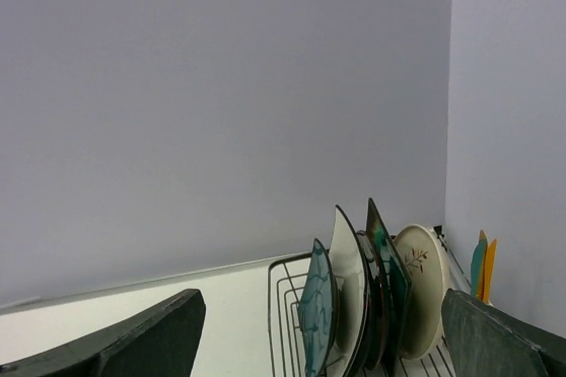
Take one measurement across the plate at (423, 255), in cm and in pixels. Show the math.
Actual size ≈ 18.6 cm
Edges: (420, 226), (426, 354)
Size in pixels = √((426 − 420)² + (354 − 226)²) = 128 px
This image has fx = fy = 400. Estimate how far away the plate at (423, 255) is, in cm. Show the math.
Depth = focal length × actual size / size in pixels = 400 × 18.6 / 128 = 58.1 cm
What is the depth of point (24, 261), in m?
0.89
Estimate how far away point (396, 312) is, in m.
0.52
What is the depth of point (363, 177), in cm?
83.3
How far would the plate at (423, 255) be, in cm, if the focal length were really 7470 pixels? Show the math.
Depth = focal length × actual size / size in pixels = 7470 × 18.6 / 128 = 1085.5 cm
